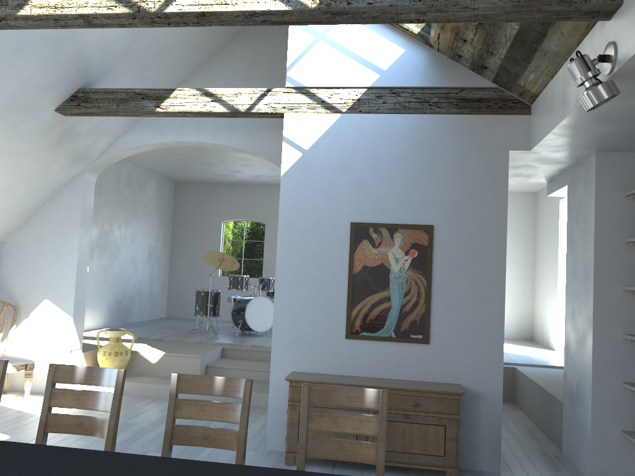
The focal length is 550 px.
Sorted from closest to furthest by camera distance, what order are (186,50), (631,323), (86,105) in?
(631,323)
(86,105)
(186,50)

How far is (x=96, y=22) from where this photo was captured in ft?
11.2

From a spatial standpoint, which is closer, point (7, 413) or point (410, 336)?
point (410, 336)

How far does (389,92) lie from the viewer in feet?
16.5

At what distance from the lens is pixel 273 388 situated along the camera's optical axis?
4.97 meters

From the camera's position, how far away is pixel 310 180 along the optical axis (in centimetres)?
507

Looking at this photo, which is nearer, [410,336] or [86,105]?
[410,336]

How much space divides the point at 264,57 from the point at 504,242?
11.8ft

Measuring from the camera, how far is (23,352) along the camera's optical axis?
6.70m

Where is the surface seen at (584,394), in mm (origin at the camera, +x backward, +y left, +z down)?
(-4766, -2314, 1357)

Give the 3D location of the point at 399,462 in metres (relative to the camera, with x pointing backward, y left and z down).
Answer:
(-4.45, -0.66, 1.82)

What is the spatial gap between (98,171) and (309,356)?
3.87 metres

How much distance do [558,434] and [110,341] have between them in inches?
208

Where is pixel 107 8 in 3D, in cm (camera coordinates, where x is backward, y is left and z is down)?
(-331, 126, -138)

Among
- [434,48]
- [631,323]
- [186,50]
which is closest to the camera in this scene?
[631,323]

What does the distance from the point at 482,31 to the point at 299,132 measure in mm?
1796

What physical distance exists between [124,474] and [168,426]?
0.77m

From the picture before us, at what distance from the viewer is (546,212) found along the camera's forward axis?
10.2 metres

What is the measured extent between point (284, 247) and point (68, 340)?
3.34 meters

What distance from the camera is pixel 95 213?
8.92 m

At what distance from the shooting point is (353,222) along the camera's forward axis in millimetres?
4979

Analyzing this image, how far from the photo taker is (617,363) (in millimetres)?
4588

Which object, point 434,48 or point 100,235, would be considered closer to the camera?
point 434,48
